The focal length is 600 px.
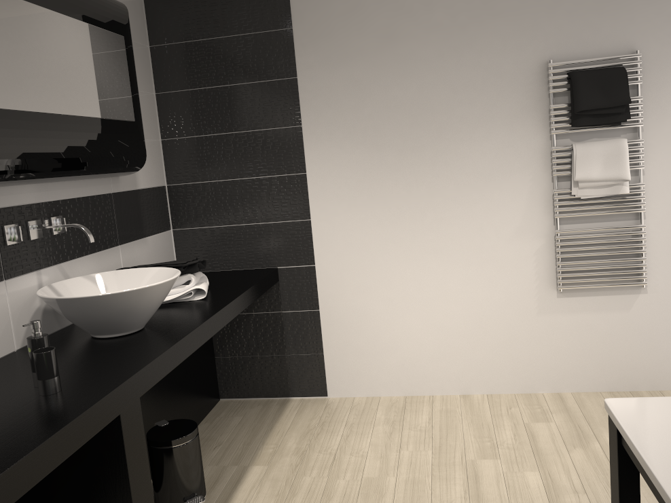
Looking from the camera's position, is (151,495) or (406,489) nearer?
(151,495)

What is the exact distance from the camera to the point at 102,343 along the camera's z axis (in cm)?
235

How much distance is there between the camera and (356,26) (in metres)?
3.39

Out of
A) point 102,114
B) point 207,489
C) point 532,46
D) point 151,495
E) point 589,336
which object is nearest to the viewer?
point 151,495

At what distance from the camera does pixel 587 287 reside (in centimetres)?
339

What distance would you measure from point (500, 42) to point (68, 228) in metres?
2.43

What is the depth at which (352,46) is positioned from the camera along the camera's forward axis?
341 cm

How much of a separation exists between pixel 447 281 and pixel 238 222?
1315 mm

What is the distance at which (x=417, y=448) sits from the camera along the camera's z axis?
3.05 metres

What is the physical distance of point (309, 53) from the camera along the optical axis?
3.46 metres

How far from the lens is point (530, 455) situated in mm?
2882

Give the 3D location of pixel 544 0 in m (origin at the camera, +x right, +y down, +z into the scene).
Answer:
(1.13, -1.36, 3.21)

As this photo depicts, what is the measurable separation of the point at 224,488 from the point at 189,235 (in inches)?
61.6

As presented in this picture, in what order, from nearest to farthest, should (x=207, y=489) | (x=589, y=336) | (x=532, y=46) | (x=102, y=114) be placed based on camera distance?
(x=102, y=114)
(x=207, y=489)
(x=532, y=46)
(x=589, y=336)

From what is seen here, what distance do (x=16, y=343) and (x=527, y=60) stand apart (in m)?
2.85

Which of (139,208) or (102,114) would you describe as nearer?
(102,114)

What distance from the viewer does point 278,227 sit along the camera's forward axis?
366 centimetres

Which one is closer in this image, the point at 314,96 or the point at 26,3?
the point at 26,3

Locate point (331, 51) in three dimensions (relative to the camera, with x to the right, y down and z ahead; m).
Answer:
(-0.03, -1.15, 3.44)

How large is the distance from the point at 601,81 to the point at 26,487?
10.1ft

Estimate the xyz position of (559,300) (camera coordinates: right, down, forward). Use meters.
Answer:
(1.29, 0.28, 3.47)

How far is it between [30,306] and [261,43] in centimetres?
195

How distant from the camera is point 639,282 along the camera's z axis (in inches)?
132
